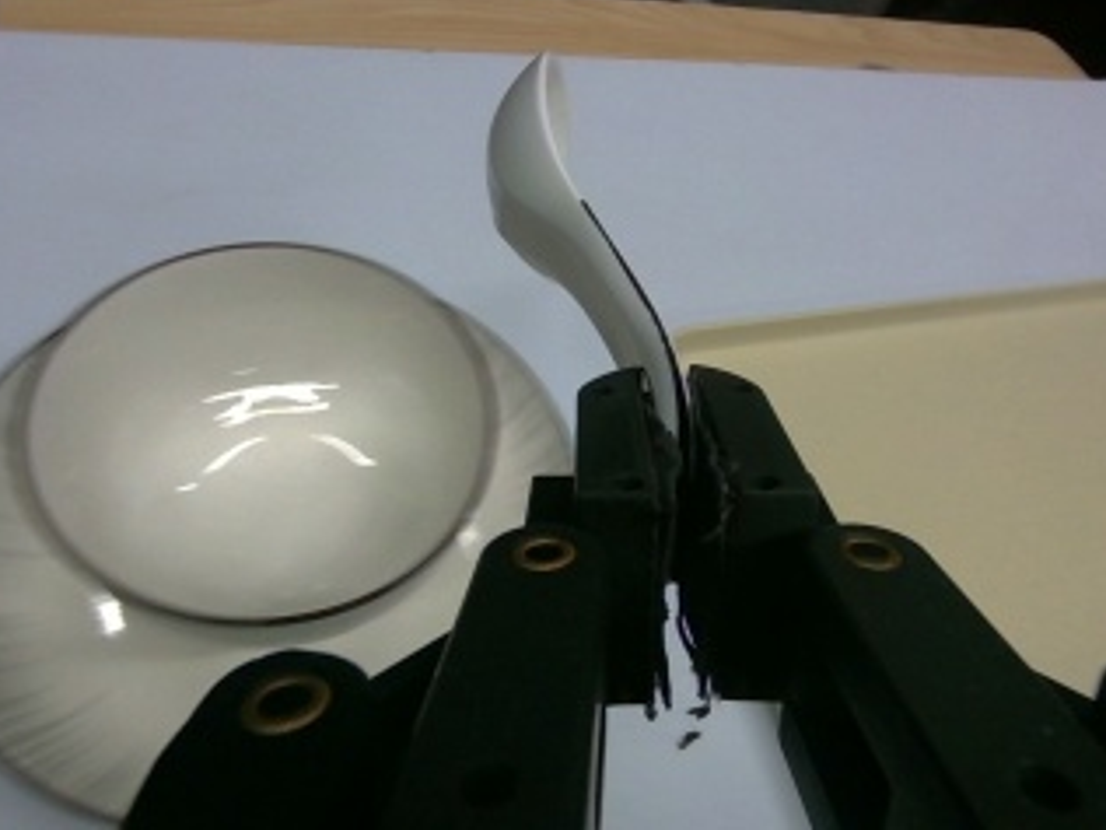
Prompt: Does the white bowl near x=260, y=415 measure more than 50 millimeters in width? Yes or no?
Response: Yes

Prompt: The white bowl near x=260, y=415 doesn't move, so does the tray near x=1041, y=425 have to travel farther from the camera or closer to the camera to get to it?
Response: Closer

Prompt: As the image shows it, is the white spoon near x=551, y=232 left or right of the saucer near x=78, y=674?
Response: Right

